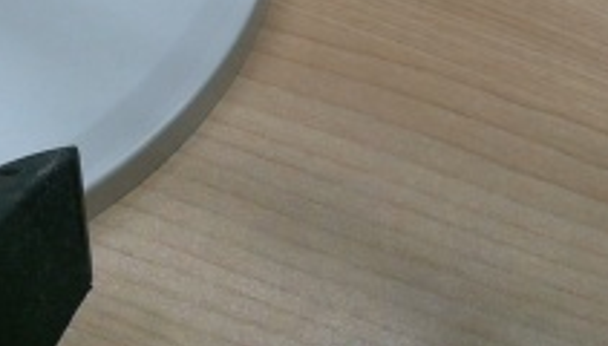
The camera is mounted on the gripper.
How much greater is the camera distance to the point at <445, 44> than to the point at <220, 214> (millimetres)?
21 mm

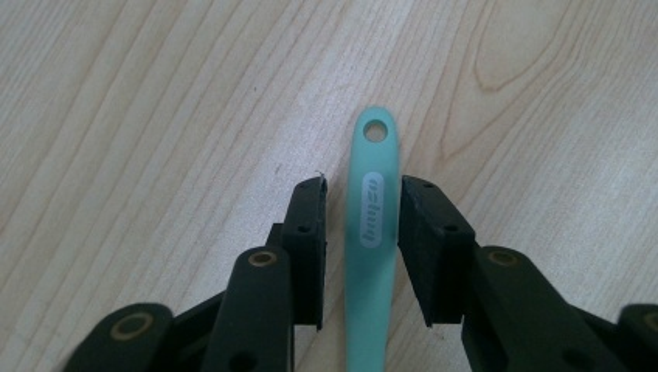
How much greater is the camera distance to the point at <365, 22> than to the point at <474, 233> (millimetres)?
49 mm

